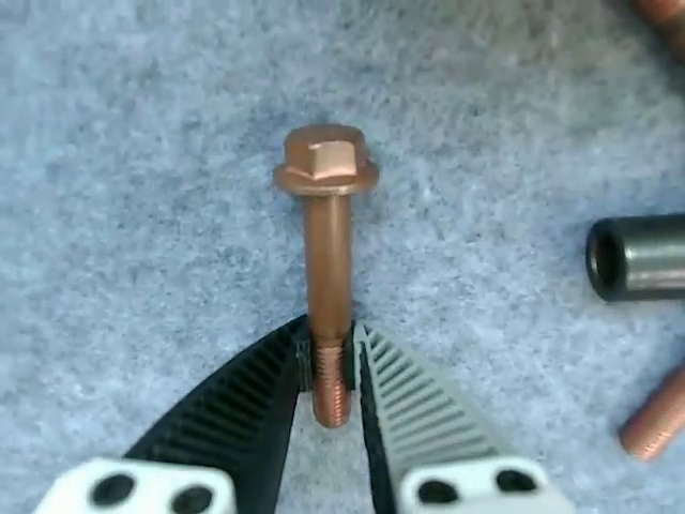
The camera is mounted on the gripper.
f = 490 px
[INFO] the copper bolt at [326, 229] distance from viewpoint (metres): 0.092
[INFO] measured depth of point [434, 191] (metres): 0.096
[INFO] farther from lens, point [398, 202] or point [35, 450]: point [35, 450]
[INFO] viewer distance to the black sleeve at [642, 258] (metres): 0.093
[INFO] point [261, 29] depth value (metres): 0.082
